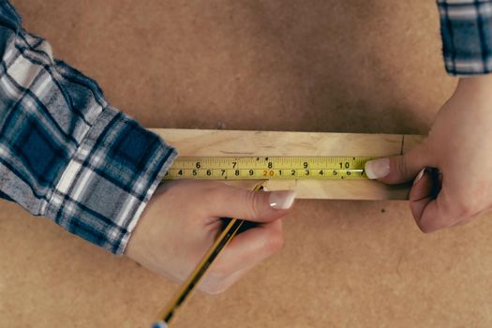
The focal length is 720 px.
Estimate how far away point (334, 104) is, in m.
0.53
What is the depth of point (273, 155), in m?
0.51
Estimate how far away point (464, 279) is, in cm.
52.5
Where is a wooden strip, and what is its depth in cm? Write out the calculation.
Position in the image: (299, 149)
Edge pixels: (153, 130), (408, 185)
Size in the image = √((408 − 153)² + (185 − 130)²) = 261 px
True size ≈ 18.5 cm
Distance = focal length × true size ÷ size in the image = 720 × 18.5 ÷ 261 = 51.0 cm
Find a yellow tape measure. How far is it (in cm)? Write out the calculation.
Position in the image: (267, 168)
Edge pixels: (166, 173), (372, 158)
Size in the image = √((372 − 166)² + (173 − 158)²) = 207 px
True size ≈ 14.5 cm
Distance = focal length × true size ÷ size in the image = 720 × 14.5 ÷ 207 = 50.4 cm
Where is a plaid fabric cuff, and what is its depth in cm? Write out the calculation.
Position in the image: (109, 181)
Edge pixels: (79, 235), (139, 125)
Size in the image = √((139 − 79)² + (235 − 125)²) = 125 px
True size ≈ 7.9 cm
Distance = focal length × true size ÷ size in the image = 720 × 7.9 ÷ 125 = 45.5 cm
